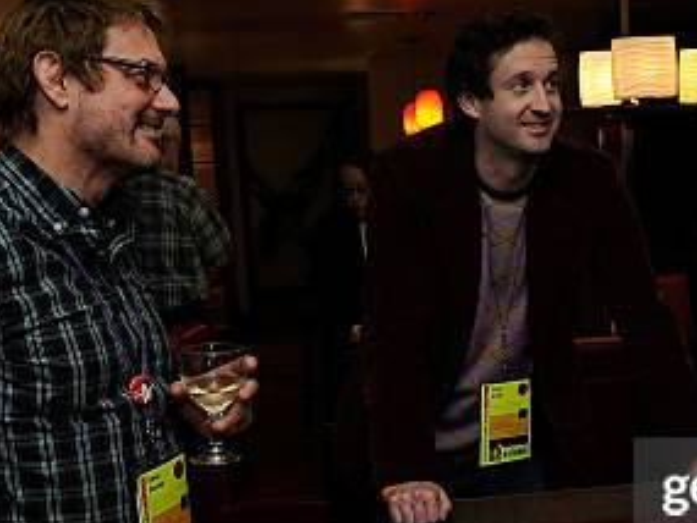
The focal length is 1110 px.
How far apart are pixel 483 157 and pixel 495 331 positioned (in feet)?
1.11

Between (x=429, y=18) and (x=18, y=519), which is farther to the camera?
(x=429, y=18)

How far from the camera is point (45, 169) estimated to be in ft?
4.59

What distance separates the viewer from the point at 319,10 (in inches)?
310

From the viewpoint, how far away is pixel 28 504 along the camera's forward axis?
130 cm

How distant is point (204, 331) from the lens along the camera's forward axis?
14.2 ft

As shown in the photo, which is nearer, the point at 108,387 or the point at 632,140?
the point at 108,387

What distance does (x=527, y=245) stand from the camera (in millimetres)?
2102

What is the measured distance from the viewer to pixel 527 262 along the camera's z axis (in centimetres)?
210

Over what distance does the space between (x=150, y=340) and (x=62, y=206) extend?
215mm

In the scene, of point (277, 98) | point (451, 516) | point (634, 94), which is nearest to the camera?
point (451, 516)

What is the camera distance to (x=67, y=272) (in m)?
1.35

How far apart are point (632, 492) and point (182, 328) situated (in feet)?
11.8

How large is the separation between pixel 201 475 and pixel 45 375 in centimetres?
244

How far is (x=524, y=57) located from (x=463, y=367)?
60cm

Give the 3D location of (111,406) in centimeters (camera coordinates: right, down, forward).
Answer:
(-28, 17, 135)

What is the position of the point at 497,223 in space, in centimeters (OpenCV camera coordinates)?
(29, -7, 214)

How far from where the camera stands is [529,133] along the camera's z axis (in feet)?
6.54

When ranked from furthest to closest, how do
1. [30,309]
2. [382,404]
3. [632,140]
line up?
[632,140], [382,404], [30,309]

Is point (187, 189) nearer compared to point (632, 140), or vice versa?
point (187, 189)

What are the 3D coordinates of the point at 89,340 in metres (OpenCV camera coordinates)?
(-0.30, 0.09, 1.34)

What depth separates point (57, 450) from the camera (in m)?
1.30

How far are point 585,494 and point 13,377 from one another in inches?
31.4
